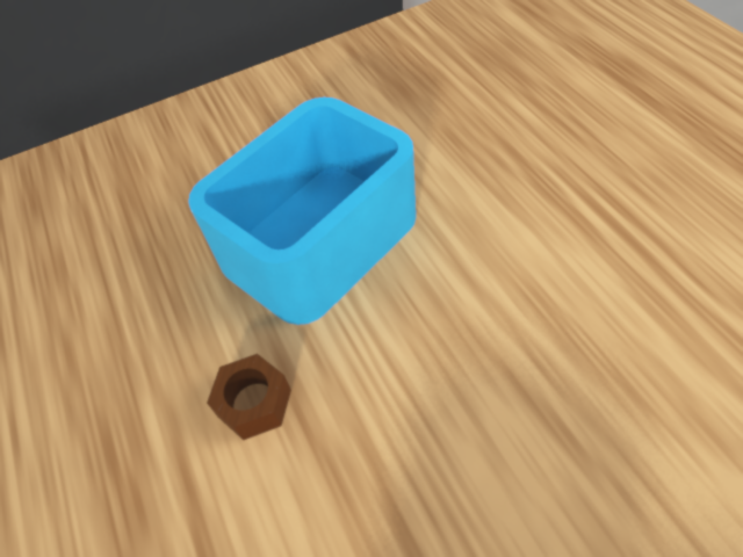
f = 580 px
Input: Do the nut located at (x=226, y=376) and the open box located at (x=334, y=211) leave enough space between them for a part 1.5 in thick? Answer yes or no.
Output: no
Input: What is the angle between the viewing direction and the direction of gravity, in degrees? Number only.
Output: 36
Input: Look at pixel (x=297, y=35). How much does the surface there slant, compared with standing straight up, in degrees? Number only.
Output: 0
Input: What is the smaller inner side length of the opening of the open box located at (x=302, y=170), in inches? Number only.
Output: 1.9
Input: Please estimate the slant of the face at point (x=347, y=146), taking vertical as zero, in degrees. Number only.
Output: 0
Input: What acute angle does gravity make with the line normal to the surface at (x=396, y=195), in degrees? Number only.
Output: 90
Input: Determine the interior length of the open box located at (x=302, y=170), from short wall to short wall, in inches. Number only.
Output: 2.8
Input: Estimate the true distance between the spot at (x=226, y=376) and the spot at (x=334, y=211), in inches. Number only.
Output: 2.9
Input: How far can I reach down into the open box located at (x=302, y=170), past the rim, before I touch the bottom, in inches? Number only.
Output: 1.5
